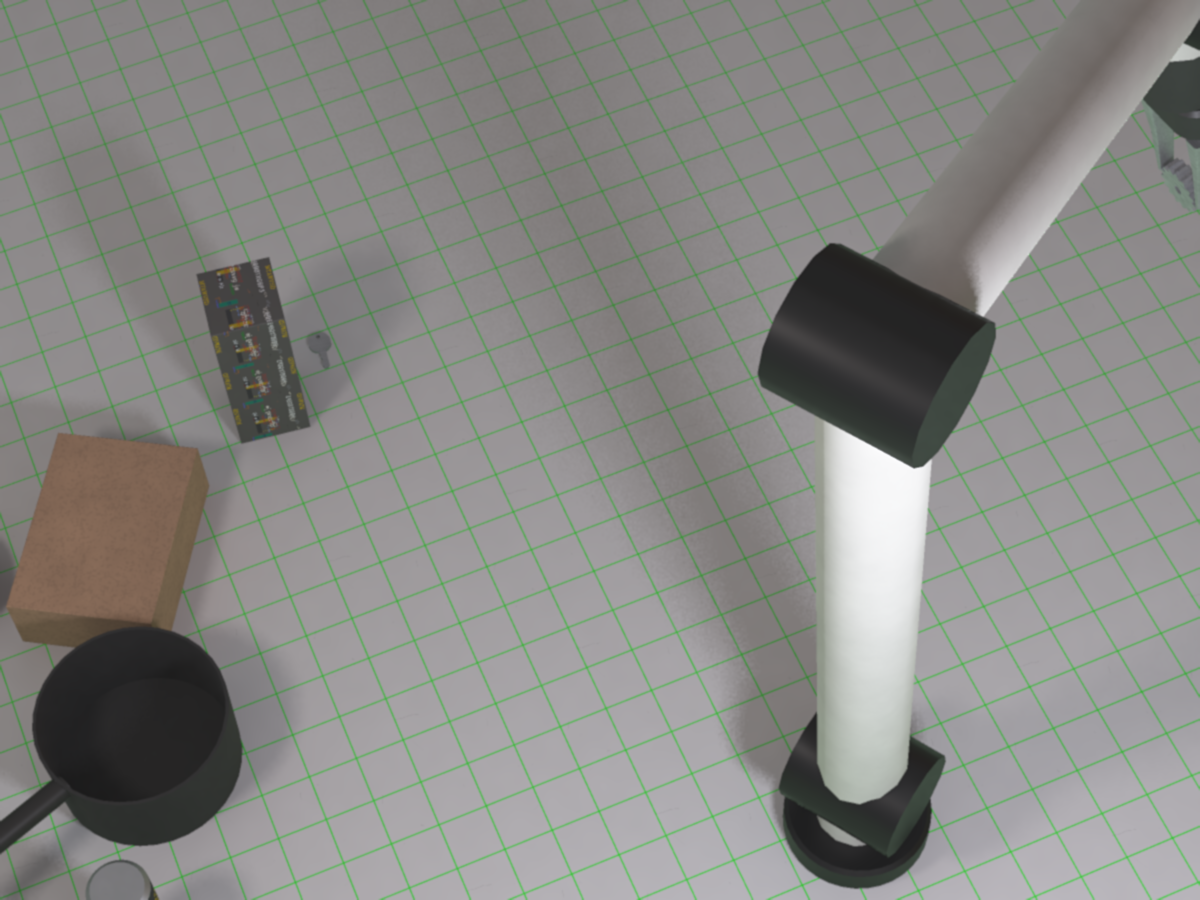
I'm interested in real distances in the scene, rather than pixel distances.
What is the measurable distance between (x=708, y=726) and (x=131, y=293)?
0.74 m

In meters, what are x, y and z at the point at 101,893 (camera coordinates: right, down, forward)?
(-0.405, 0.360, 2.083)

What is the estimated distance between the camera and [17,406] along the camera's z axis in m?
2.49

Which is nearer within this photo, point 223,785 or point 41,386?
point 223,785

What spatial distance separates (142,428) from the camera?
2473 millimetres

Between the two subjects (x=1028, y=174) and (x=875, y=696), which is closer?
(x=1028, y=174)

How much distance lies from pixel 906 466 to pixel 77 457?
1.05m

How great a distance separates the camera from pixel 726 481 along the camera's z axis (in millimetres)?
2423

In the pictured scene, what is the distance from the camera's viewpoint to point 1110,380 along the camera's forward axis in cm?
246.9

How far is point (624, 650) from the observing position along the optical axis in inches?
91.87

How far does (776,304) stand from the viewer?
2.53 meters

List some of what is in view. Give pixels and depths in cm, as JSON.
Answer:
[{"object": "gear", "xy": [1180, 183], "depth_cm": 210.5}, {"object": "pot", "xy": [133, 739], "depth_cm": 229.7}]

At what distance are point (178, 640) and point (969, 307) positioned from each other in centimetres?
97.1

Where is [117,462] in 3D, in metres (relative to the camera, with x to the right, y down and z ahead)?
(-0.446, 0.012, 2.372)

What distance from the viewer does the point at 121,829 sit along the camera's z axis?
2.22 meters

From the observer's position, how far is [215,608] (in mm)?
2369

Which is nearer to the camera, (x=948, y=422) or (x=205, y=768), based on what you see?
(x=948, y=422)

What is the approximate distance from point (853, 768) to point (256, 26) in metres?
1.14
